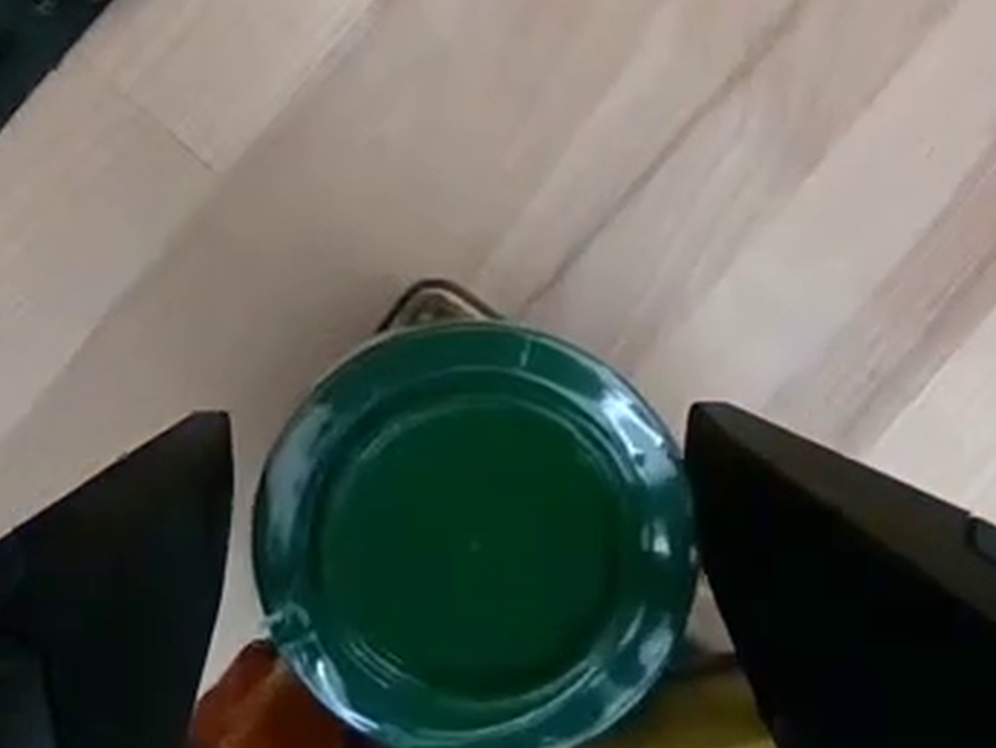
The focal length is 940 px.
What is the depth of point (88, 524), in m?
0.076
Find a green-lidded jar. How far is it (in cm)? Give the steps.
Pixel: (474, 544)
Opposite edges: (282, 438), (674, 652)
Apparent size = √((674 - 282)² + (652 - 438)²) = 447 px
Actual size ≈ 4.3 cm
Depth = focal length · actual size / apparent size = 940 · 4.3 / 447 = 9.0 cm
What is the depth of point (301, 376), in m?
0.197
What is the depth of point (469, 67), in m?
0.197
